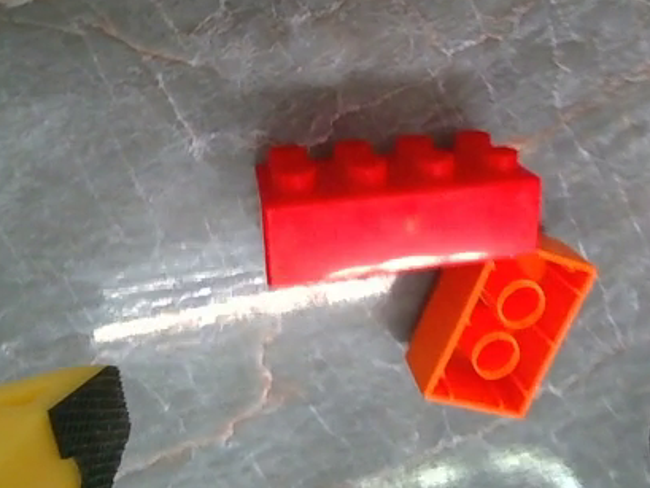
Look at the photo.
Prompt: If the image were flipped so that up becomes down, which side of the orange lego at (504, 328) would the red lego at (398, 213) be on, left or right? Answer in JSON.
Response: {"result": "left"}

Prompt: If the orange lego at (504, 328) and the red lego at (398, 213) exchange spots in this image, where does the red lego at (398, 213) sit relative to the orange lego at (504, 328), right or left? Answer in JSON.
Response: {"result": "right"}

